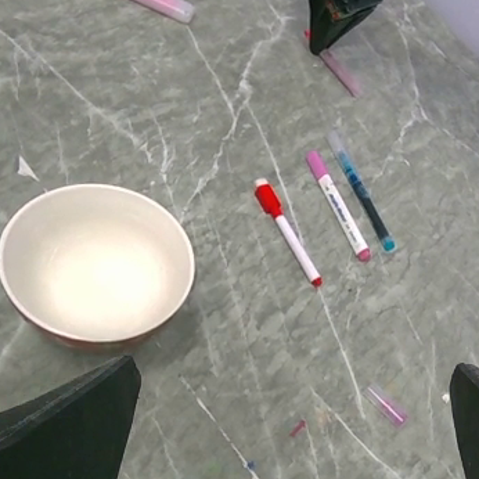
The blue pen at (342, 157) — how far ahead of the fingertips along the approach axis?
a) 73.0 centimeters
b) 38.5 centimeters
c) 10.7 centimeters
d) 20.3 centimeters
b
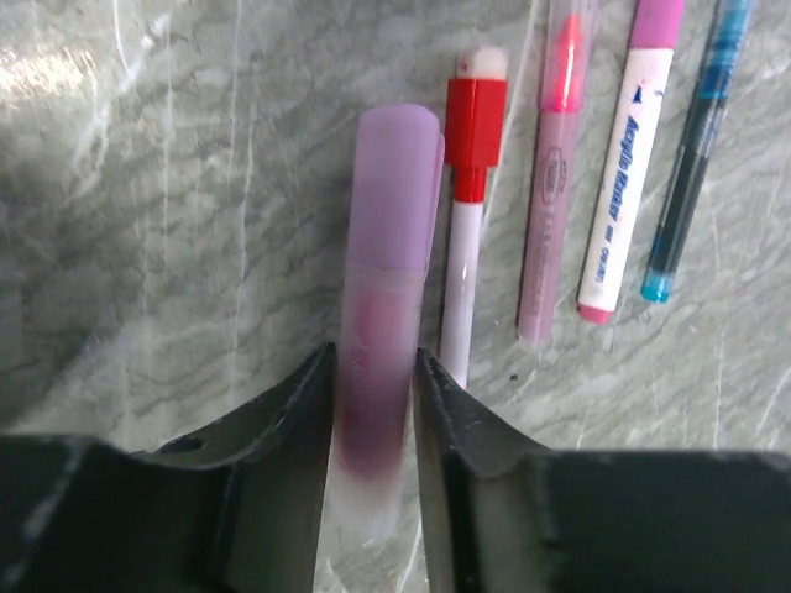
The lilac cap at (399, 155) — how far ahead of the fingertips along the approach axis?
2.0 centimeters
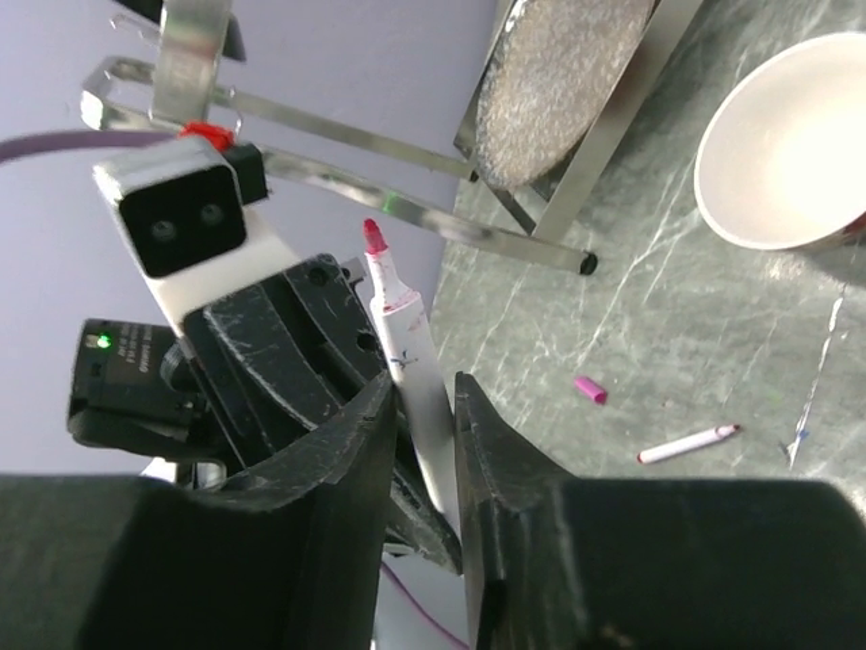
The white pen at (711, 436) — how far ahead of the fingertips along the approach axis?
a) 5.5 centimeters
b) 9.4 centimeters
b
